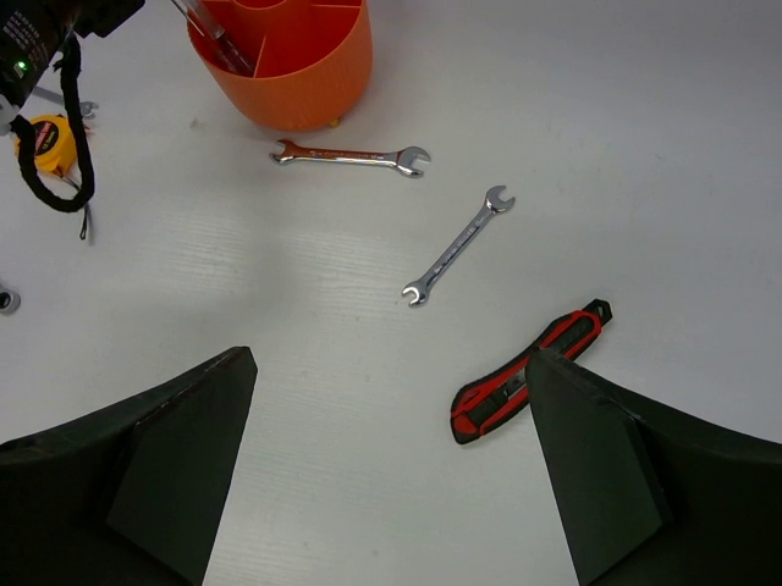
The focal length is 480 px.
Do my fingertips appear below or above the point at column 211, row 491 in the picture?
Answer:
above
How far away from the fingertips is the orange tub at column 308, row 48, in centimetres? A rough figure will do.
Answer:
around 34 centimeters
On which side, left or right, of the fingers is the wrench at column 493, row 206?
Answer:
right
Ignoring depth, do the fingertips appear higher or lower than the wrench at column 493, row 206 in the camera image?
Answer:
lower
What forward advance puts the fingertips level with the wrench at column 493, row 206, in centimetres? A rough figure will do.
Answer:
around 25 centimeters
